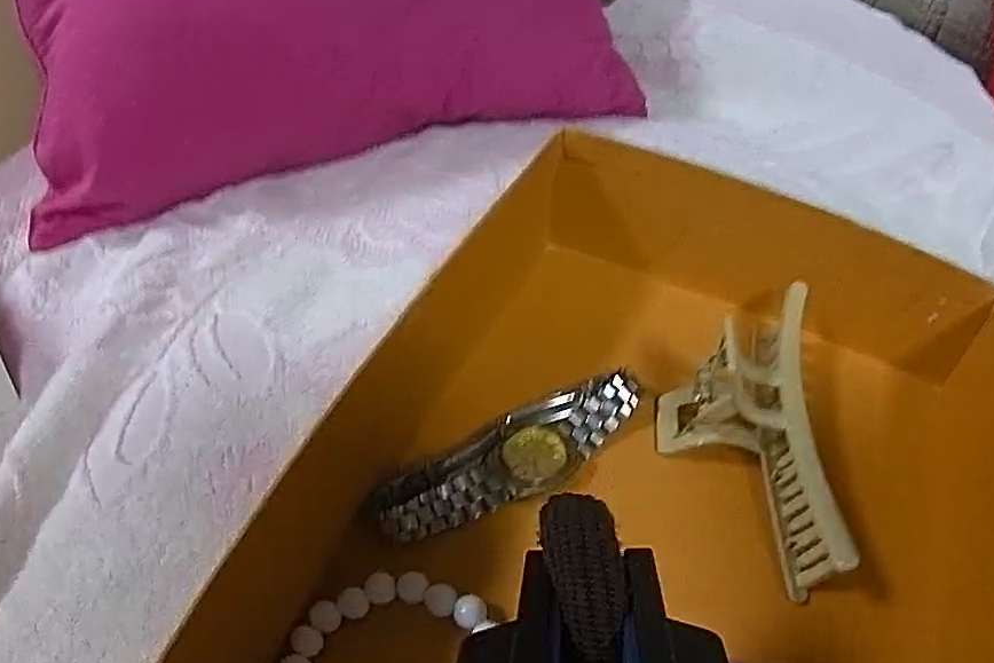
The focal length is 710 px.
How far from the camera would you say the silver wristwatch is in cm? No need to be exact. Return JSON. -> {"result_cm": 23}
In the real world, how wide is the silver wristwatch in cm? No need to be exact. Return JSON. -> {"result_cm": 3}
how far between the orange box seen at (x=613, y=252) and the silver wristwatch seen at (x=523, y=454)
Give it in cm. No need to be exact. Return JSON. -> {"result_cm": 12}
